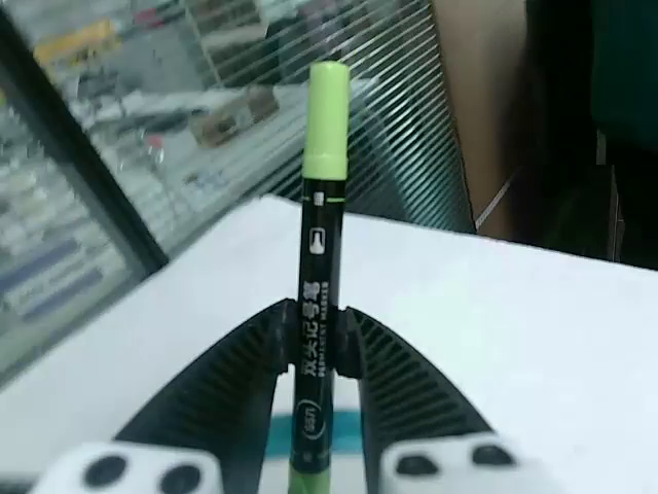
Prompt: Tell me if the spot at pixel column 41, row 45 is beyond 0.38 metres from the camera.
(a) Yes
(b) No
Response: a

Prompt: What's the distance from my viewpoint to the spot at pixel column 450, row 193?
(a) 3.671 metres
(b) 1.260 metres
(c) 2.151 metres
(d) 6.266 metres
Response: b

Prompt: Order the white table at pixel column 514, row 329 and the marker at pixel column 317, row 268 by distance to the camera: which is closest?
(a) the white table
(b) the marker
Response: b

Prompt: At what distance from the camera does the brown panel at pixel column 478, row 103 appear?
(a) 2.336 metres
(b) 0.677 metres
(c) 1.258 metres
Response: c

